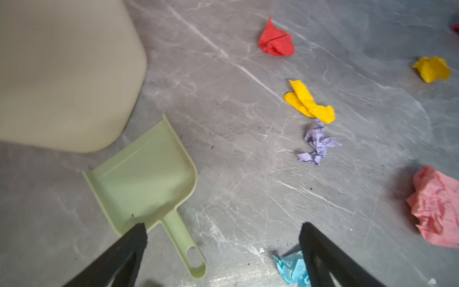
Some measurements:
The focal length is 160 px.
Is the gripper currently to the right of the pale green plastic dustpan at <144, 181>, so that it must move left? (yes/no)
Yes

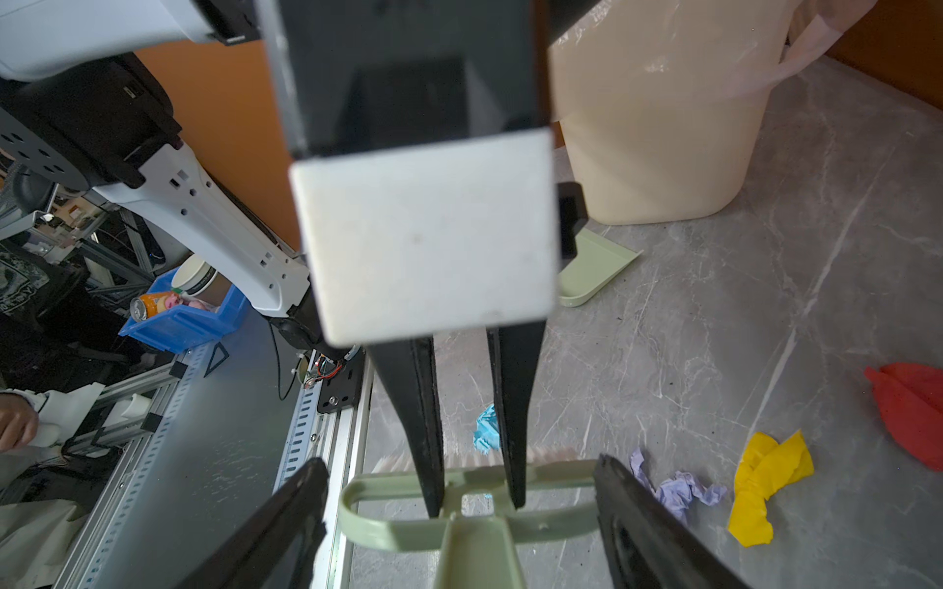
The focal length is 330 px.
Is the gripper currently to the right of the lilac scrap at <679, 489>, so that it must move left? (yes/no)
No

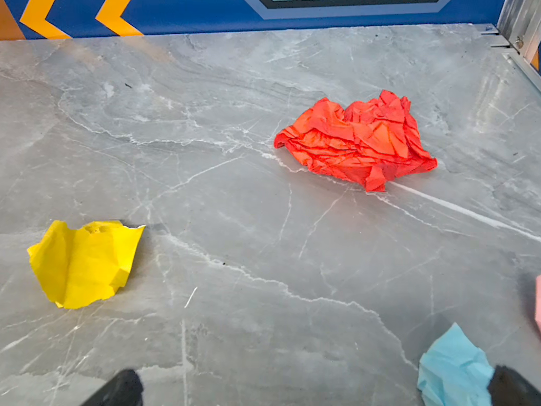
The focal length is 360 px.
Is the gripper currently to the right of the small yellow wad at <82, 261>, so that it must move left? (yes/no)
Yes

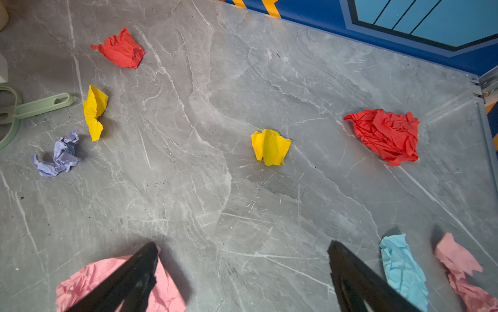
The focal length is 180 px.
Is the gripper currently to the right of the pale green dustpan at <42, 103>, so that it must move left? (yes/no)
Yes

